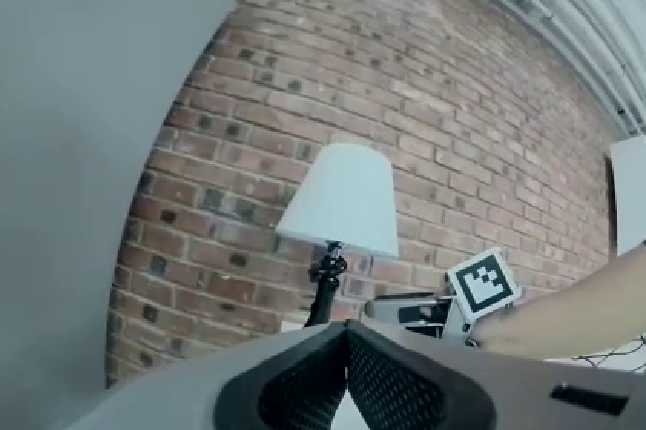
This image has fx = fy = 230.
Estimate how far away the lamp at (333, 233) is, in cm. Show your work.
Actual span ≈ 16.7 cm
Opposite edges: (288, 237), (396, 228)
Apparent span = √((396 - 288)² + (237 - 228)²) = 108 px
Depth = focal length × actual span / apparent span = 230 × 16.7 / 108 = 35.6 cm
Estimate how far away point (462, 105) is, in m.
0.69
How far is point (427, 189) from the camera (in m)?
0.62
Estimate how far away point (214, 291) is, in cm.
46.7
